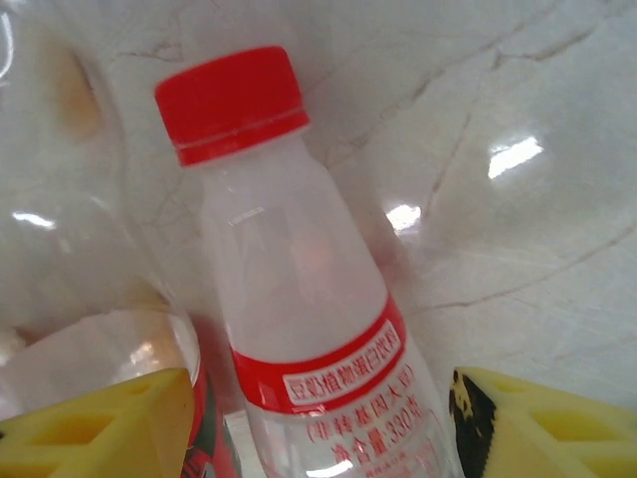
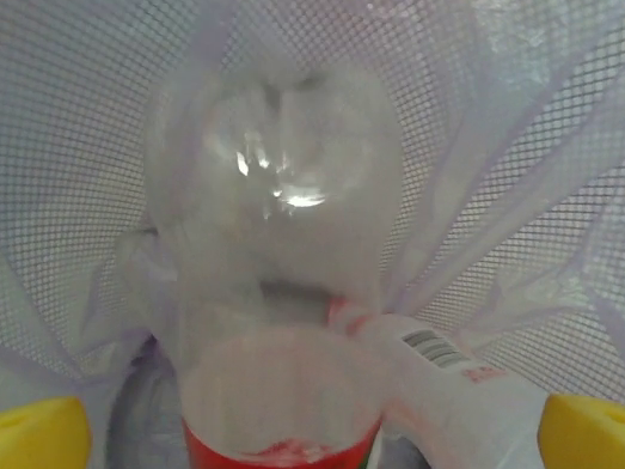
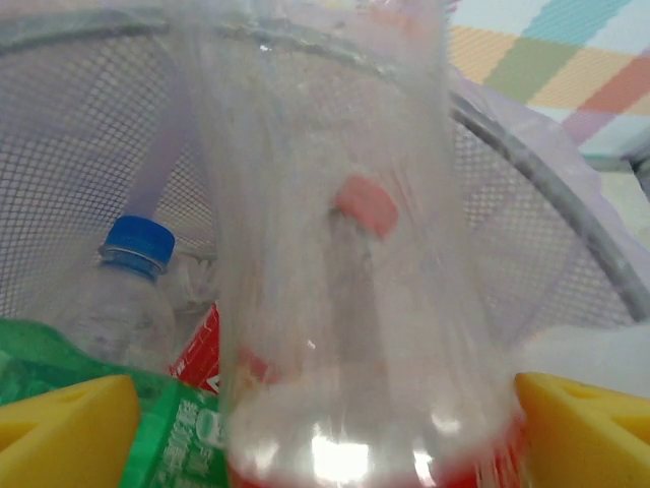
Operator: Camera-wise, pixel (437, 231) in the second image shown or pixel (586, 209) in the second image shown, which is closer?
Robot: pixel (586, 209) in the second image shown
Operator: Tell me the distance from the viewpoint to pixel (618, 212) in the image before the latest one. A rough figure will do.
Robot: 16 centimeters
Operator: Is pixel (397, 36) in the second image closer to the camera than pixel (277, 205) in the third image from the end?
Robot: no
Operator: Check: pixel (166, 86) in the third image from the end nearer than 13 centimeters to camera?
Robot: yes
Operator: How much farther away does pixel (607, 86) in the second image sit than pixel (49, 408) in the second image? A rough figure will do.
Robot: 7 centimeters
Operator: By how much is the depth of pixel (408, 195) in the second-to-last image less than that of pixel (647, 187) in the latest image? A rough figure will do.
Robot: 45 centimeters
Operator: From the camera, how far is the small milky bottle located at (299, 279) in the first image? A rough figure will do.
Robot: 8 centimeters
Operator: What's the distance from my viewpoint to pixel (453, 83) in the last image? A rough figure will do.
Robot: 15 centimeters
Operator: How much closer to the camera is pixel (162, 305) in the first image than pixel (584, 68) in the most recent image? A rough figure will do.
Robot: 32 centimeters
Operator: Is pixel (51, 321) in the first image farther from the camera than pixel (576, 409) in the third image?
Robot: yes
